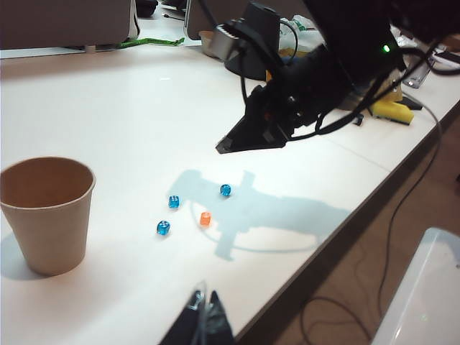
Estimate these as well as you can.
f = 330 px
Query: How far off are the gripper fingertips from the blue dice near [163, 226], in cm?
Result: about 29.1 cm
Query: Fingertips: closer than 20 cm to the cup near [45, 192]? Reply YES or NO.
Result: NO
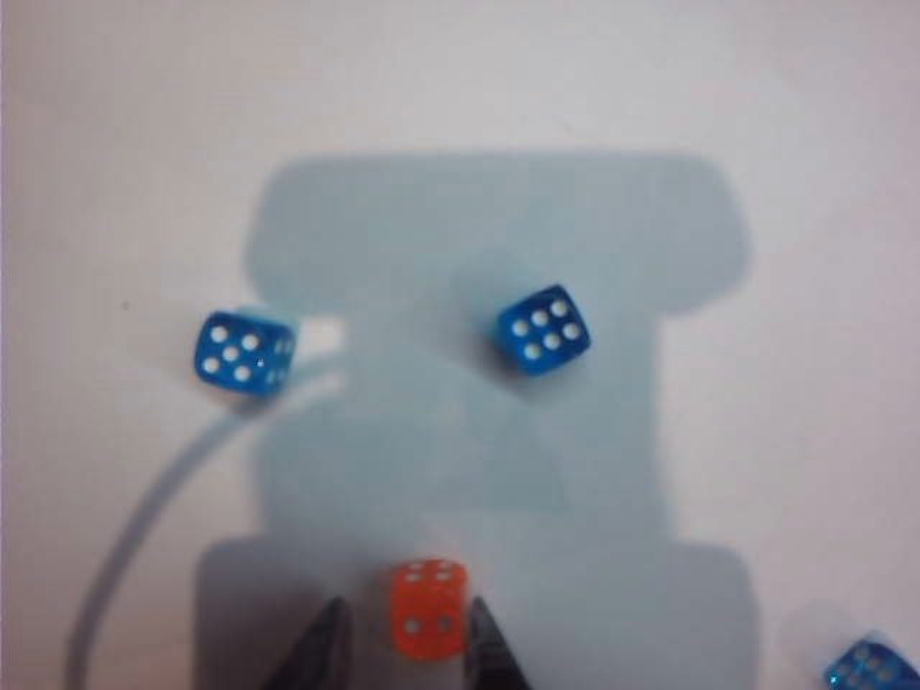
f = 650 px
Query: How far off are the gripper fingertips from the blue dice near [541, 331], in cm?
Result: about 4.4 cm
Query: Fingertips: closer than 2 cm to the orange die? Reply YES or NO.
Result: YES
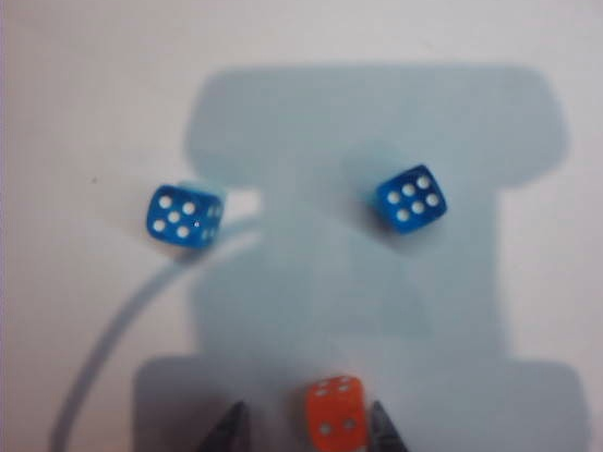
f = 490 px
Query: How far off are the gripper fingertips from the orange die, in cm?
Result: about 1.0 cm
Query: Fingertips: closer than 3 cm to the blue dice near [409, 199]? Reply YES or NO.
Result: NO
